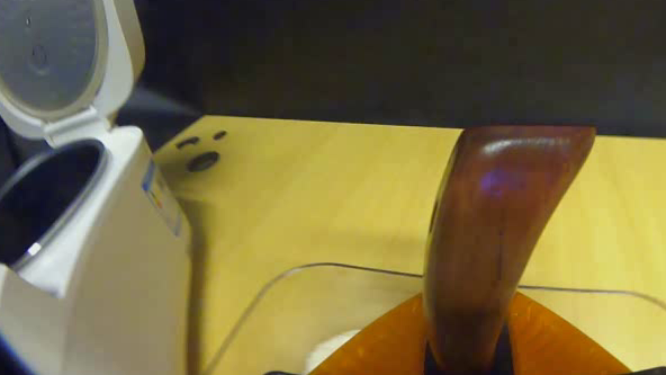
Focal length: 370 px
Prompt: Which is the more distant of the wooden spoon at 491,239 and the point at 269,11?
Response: The point at 269,11.

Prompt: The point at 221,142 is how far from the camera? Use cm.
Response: 59.1 cm.

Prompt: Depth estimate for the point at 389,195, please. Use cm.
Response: 39.1 cm.

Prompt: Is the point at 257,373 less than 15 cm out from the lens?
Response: No.

